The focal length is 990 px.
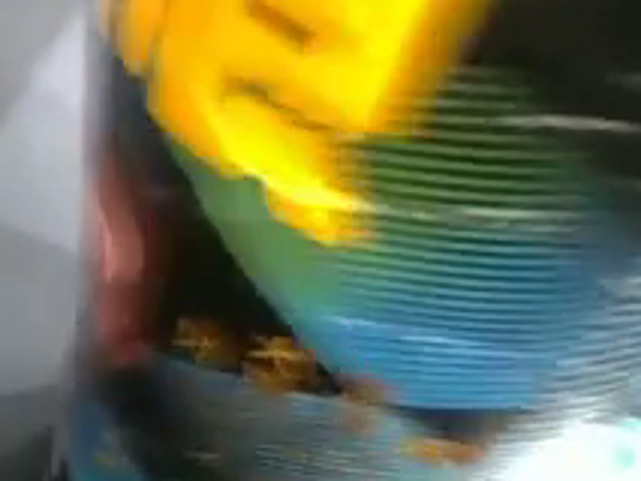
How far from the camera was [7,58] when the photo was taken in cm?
21.5

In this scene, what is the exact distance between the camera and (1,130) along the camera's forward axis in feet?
0.65

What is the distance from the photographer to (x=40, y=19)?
22.7cm

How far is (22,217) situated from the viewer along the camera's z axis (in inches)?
7.31

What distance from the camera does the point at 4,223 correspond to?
18.4cm

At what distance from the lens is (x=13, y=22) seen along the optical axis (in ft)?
0.73
